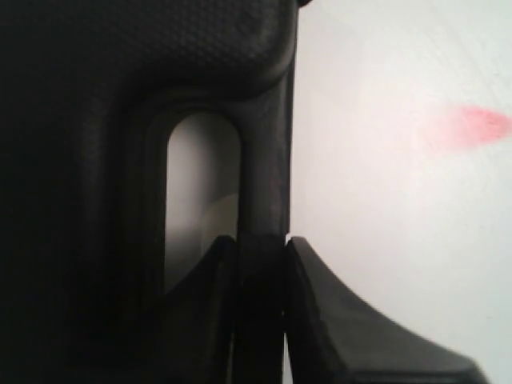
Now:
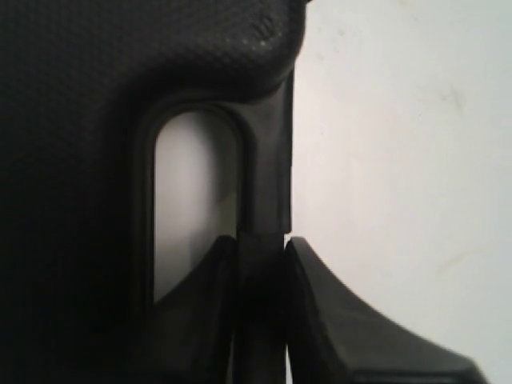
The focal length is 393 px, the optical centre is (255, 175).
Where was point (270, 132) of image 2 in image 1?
moved
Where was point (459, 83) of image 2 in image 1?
out of view
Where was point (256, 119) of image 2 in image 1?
moved
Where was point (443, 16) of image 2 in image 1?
out of view
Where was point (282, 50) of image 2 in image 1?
moved
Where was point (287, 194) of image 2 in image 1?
moved
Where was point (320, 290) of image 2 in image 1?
on the gripper
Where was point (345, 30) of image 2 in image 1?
out of view
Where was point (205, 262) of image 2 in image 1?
on the gripper
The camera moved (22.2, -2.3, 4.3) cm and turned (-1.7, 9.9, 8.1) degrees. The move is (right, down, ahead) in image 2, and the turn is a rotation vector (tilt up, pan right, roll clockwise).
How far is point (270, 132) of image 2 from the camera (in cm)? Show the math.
In image 1: it moved, so can't triangulate
Estimated depth: about 11.0 cm
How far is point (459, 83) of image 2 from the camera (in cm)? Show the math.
In image 1: out of view, so can't triangulate
Estimated depth: about 15.9 cm
